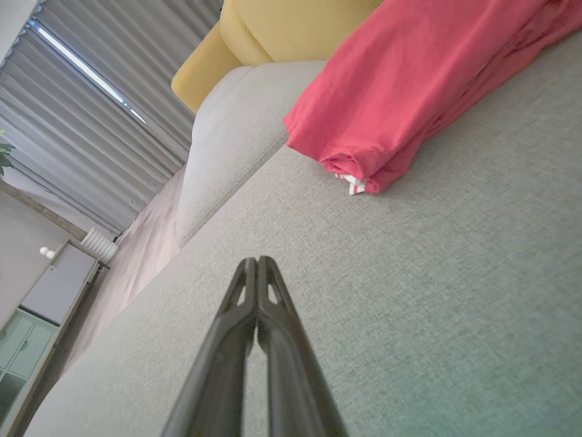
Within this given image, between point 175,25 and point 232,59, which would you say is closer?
point 232,59

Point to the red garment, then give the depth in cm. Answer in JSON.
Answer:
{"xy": [411, 90], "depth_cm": 21.5}

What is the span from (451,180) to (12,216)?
3802 millimetres

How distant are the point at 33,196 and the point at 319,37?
3.618 m

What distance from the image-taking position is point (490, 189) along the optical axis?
0.170m

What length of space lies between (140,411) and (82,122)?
3.881 metres

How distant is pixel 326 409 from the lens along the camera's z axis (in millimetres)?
53

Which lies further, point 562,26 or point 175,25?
point 175,25

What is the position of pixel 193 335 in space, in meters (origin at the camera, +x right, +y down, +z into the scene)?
(-0.086, 0.103, 0.249)

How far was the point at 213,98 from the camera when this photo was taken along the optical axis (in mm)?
1891

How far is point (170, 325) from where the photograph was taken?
0.290m

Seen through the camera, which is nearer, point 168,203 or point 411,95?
point 411,95

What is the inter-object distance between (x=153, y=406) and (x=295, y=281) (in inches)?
6.44

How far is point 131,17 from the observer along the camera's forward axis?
2.906 m

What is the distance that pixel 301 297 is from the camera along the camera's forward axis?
0.201 metres

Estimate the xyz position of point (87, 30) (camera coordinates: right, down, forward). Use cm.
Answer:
(-202.8, -189.3, 284.6)

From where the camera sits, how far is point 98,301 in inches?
91.41

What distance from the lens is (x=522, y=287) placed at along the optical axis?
0.133m
